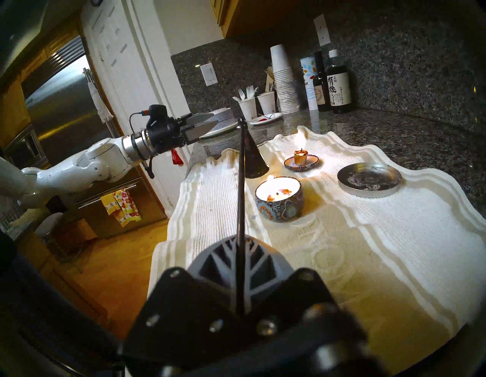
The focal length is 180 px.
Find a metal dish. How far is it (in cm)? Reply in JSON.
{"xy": [365, 180], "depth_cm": 24.0}
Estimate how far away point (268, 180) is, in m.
0.255
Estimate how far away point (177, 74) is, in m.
0.954
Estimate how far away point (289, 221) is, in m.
0.220
